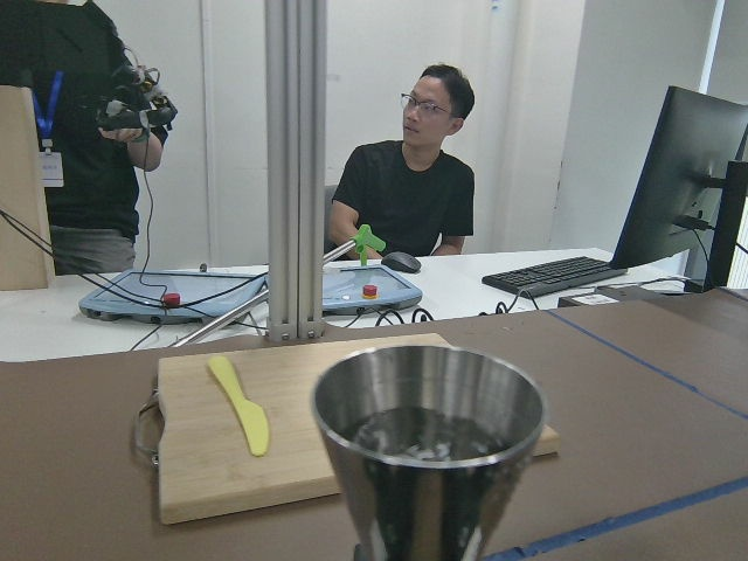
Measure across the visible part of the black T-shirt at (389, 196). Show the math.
Actual size ~ 46.9 cm
Edge pixels: (336, 192), (472, 203)
Size in the image = sqrt((472 - 336)**2 + (203 - 192)**2) = 136 px
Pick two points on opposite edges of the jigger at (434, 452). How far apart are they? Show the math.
Actual size ~ 4.0 cm
Edge pixels: (327, 452), (531, 452)
Size in the image = 531 - 327 = 204 px
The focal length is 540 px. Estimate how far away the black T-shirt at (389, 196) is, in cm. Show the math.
Distance from the camera = focal length * actual size / size in the image = 540 * 46.9 / 136 = 186.2 cm
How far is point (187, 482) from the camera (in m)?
0.39
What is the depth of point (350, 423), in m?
0.13
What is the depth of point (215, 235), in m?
2.50
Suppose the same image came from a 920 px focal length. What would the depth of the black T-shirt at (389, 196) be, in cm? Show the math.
Distance from the camera = focal length * actual size / size in the image = 920 * 46.9 / 136 = 317.3 cm
